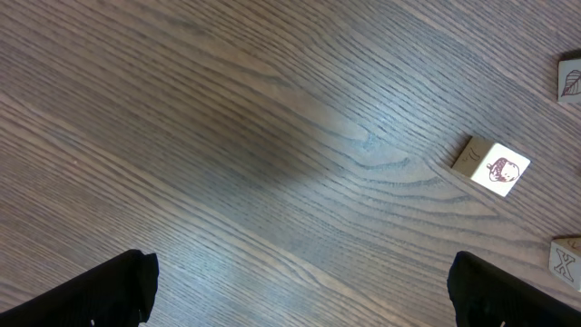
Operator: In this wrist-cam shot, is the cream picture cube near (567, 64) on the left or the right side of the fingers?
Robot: Right.
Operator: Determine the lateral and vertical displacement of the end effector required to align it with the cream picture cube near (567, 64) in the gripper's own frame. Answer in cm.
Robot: Right 19.9 cm, then up 4.4 cm.
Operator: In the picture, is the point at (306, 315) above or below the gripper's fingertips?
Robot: Below.
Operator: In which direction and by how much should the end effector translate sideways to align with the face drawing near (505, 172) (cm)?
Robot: Right 15.1 cm.
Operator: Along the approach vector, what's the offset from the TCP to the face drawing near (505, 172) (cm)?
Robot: 11.2 cm.
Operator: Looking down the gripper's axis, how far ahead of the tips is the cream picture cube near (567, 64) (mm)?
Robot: 150 mm.
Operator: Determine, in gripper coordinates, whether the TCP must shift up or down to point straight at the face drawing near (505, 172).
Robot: Down.
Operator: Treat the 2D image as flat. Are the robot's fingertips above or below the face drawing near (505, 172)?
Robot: Below.
